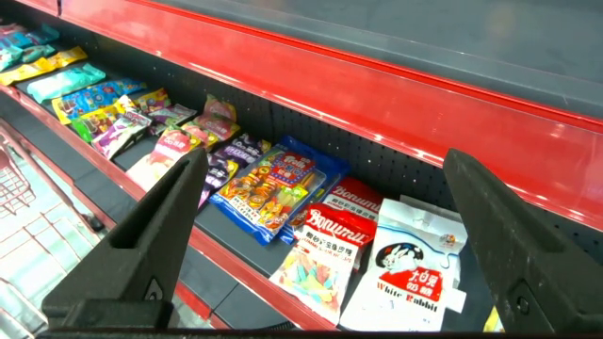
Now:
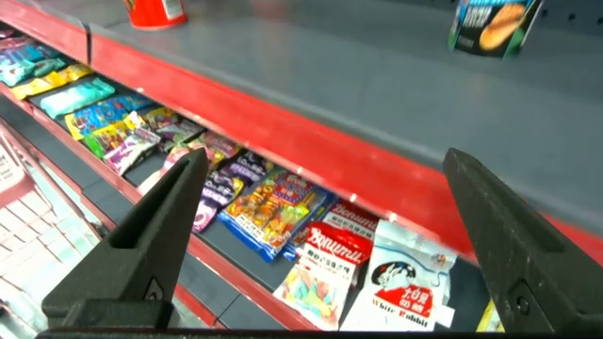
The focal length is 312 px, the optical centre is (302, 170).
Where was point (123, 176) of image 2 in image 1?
[112, 160]
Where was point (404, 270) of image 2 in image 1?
[411, 252]
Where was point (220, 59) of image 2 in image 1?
out of view
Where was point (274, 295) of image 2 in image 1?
[270, 280]
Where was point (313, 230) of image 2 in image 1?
[312, 211]
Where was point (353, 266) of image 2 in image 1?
[356, 247]
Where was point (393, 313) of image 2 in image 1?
[399, 297]
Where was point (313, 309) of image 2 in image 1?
[312, 294]
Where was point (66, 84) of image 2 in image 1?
[55, 70]
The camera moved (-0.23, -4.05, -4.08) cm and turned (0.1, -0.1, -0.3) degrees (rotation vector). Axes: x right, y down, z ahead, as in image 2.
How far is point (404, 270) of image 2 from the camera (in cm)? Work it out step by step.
In image 1: (411, 252)
Lens distortion: small
With the camera's turn undone = (411, 252) rotated by (-0.1, 0.1, 0.3) degrees = (411, 253)
Parallax in y = 253 - 270 = -17 px
Pixels from centre = 253 - 170 = 83 px
Depth = (focal length * move down - pixels from centre * move ahead) / parallax = (312 * (-4.05) - 83 * (-4.08)) / (-17) = (-1263.6 - (-338.64)) / (-17) = -924.96 / (-17) = 54.4 cm
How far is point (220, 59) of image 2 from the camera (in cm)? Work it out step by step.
In image 1: out of view, so can't triangulate
Depth ≈ 29.2 cm
